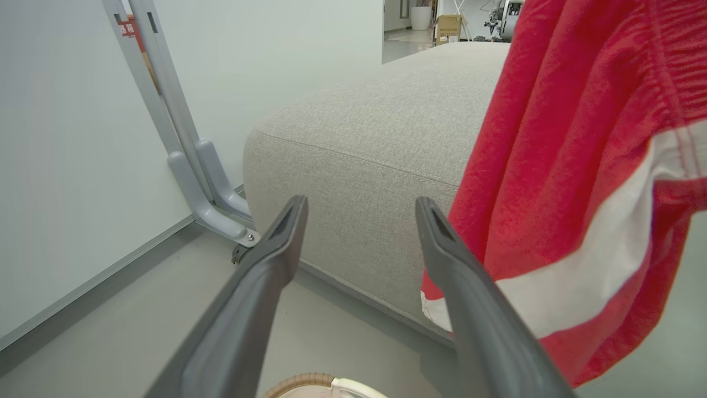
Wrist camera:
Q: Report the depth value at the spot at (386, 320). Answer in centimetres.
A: 49.8
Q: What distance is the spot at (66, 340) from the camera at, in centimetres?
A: 46.9
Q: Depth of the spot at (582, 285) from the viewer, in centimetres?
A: 12.5
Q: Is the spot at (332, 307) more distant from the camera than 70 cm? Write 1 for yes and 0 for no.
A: 0
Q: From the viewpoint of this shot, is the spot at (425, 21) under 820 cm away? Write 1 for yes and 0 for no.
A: 1
